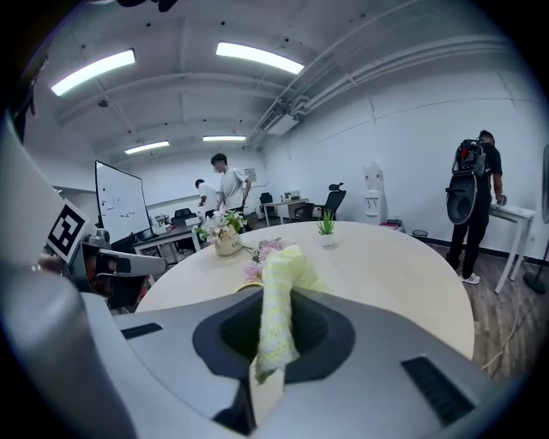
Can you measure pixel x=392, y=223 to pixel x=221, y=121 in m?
4.99 m
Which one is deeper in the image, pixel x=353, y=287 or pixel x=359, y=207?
Pixel x=359, y=207
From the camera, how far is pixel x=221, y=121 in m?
3.15 m
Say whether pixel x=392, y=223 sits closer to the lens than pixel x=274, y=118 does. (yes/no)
Yes
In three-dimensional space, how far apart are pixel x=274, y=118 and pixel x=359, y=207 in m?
3.05 m
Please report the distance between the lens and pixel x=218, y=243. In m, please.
0.53 m
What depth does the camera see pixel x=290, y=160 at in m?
3.95 m
